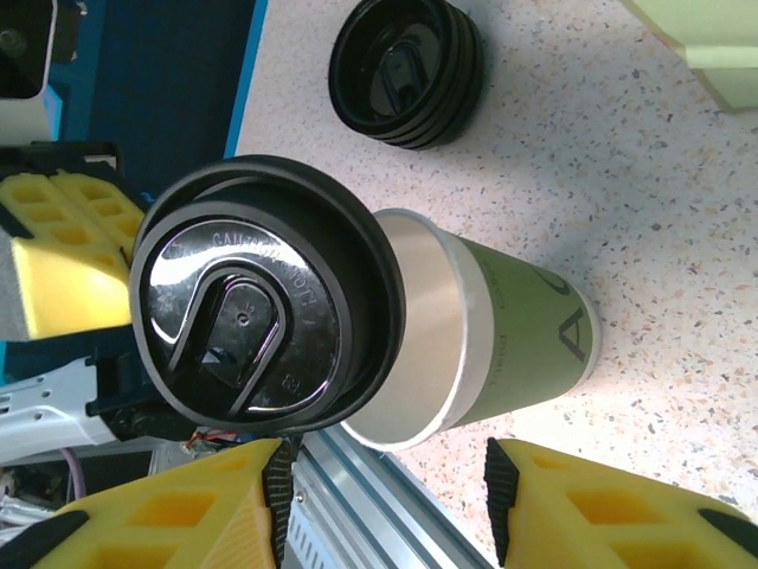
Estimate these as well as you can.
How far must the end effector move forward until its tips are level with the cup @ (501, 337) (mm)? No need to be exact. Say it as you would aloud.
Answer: sixty-one millimetres
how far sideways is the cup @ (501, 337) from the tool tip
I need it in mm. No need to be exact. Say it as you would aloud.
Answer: thirty-eight millimetres to the right
